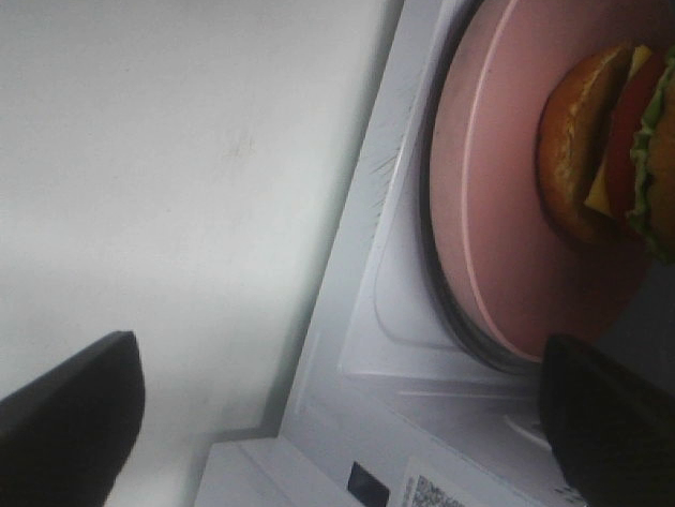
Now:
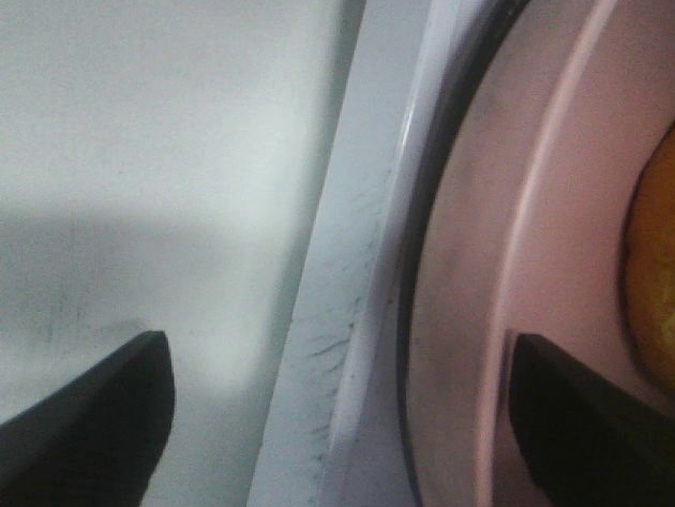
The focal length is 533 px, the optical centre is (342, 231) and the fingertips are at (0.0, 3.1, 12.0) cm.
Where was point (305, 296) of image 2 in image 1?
[369, 143]
